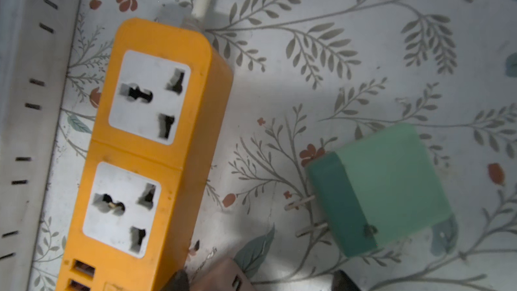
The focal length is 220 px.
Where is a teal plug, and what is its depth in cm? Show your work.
Position in the image: (380, 198)
Endpoints: (324, 213), (433, 167)
Apparent size = √((433 - 324)² + (213 - 167)²) = 118 px
Actual size ≈ 4.6 cm
Depth = focal length · actual size / apparent size = 220 · 4.6 / 118 = 8.6 cm
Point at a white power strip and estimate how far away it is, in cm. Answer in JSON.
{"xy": [15, 126], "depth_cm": 12.0}
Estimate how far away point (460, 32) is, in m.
0.107
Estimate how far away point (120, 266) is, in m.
0.102
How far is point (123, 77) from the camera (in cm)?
10.2
